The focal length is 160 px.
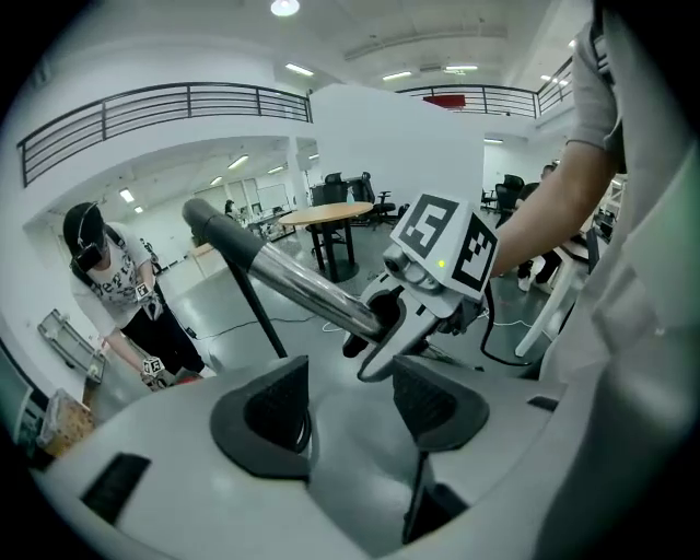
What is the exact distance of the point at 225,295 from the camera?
1967 millimetres

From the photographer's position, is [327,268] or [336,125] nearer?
[327,268]

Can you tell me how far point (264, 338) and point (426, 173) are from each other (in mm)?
3995

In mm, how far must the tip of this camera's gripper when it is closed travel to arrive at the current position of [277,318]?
1582

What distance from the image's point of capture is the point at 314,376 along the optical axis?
968 millimetres

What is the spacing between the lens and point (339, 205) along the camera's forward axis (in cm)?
193.7

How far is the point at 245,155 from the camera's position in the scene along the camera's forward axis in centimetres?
357.2

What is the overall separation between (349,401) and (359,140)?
447.7cm

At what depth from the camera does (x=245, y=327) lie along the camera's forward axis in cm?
142.1

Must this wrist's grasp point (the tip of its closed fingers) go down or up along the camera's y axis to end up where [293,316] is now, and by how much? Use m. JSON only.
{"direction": "down", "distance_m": 0.325}

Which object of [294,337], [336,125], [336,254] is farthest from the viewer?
[336,125]

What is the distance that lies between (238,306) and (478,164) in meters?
4.755

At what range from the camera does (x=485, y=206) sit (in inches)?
171.90

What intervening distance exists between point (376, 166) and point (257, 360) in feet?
13.337

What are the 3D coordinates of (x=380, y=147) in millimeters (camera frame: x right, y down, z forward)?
(669, -2842, 3067)

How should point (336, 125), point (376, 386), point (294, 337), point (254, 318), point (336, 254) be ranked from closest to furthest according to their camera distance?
point (376, 386) → point (294, 337) → point (254, 318) → point (336, 254) → point (336, 125)

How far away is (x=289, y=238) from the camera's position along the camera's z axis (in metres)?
3.781

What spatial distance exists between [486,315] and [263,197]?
24.608ft

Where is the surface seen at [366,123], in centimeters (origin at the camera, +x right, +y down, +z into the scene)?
(38.2, -337.9, 286.2)

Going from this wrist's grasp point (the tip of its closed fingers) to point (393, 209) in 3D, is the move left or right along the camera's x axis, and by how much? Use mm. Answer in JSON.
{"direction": "right", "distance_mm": 923}

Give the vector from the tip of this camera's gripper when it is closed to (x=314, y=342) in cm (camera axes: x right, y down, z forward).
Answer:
(-27.7, 45.8, 109.7)

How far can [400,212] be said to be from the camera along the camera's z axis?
11.514 feet

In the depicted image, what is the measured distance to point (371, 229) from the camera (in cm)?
348.0

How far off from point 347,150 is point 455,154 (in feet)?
7.885

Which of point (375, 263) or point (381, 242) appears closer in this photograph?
point (375, 263)

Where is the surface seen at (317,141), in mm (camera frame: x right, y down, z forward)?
(-830, -3527, 3590)
